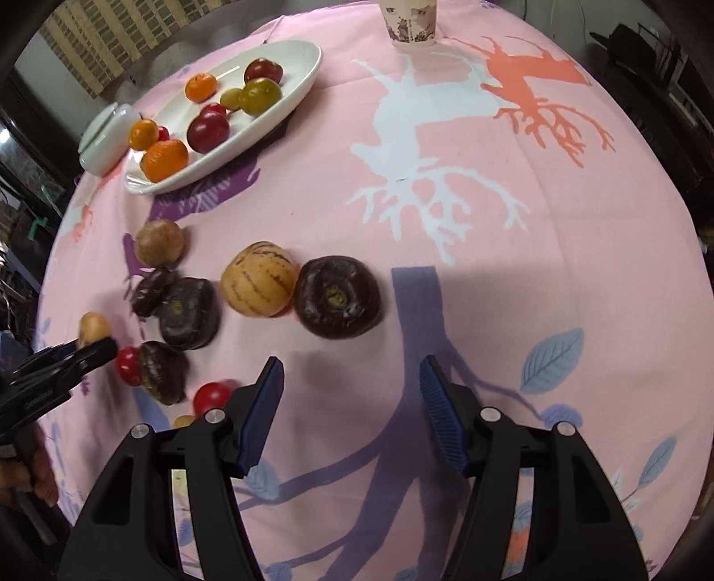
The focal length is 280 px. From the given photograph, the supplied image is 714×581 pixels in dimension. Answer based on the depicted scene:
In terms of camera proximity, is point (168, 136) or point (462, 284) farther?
point (168, 136)

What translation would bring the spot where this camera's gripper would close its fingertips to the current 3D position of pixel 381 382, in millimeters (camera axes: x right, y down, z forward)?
(13, 8, 2)

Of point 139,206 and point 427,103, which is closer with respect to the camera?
point 427,103

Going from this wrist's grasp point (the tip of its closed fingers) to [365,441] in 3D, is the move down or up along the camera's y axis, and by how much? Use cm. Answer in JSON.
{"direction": "down", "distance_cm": 3.8}

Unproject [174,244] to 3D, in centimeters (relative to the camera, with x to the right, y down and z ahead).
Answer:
(-13.1, -3.5, 16.8)

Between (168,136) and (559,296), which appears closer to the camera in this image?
(559,296)

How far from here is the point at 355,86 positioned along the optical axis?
7.96 inches

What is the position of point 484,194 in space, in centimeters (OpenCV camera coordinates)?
(7.8, -5.8, 14.3)

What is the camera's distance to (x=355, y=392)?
133 mm

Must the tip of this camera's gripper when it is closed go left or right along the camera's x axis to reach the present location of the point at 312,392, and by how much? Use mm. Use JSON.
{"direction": "left", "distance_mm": 23}

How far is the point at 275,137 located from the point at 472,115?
0.526ft

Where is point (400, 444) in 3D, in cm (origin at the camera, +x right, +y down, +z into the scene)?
(2.3, 7.5, 12.0)

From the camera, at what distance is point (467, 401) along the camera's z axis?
0.271 ft

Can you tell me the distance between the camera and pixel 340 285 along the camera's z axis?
13.0cm

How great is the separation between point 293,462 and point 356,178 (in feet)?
0.58

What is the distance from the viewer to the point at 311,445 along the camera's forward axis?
0.13m

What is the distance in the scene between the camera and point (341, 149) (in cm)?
17.9

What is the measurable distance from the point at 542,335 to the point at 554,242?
0.06 m

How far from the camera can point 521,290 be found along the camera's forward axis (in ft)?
0.41

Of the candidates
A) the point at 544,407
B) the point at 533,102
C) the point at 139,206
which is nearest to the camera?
the point at 544,407

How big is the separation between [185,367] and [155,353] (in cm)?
2.6

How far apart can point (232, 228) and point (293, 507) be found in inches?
7.31

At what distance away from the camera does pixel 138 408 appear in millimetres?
157

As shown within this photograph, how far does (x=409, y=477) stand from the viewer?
0.11m

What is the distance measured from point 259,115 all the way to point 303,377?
21.5 cm

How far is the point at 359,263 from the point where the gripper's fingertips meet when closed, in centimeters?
5.1

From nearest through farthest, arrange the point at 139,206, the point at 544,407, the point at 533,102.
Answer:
the point at 544,407, the point at 533,102, the point at 139,206
